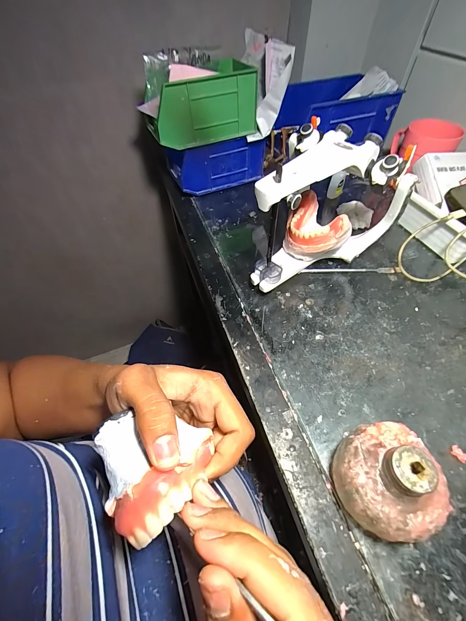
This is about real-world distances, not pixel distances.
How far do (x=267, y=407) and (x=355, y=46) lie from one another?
2.419ft

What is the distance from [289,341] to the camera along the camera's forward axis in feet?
1.052

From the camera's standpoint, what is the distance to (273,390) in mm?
291

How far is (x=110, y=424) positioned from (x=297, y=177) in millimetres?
261

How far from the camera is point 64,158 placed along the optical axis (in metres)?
0.586

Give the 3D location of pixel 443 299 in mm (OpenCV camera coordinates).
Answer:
(274, -15, 349)

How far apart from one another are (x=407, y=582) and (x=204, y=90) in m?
0.566

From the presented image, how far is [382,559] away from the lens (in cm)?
20.9

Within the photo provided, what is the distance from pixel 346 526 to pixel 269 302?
234 mm

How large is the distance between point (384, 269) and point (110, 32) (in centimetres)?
52.0

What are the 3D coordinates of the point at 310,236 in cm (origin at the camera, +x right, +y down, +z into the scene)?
(9.5, -9.1, 32.8)

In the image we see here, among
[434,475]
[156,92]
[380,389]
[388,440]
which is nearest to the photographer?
[434,475]

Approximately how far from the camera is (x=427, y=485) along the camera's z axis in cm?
17.6

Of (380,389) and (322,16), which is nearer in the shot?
(380,389)

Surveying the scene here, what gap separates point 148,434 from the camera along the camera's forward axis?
0.161 m

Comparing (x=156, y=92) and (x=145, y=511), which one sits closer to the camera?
(x=145, y=511)

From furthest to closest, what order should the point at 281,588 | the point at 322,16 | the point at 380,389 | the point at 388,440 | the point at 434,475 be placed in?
the point at 322,16 > the point at 380,389 > the point at 388,440 > the point at 434,475 > the point at 281,588

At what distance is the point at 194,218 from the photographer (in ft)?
1.528

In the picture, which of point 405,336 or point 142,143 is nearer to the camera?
point 405,336

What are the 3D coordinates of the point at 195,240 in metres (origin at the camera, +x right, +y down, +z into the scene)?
(-0.060, -0.112, 0.434)

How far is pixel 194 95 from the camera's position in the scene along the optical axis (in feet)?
1.236

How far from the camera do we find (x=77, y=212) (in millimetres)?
710

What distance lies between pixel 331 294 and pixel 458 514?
0.238 m
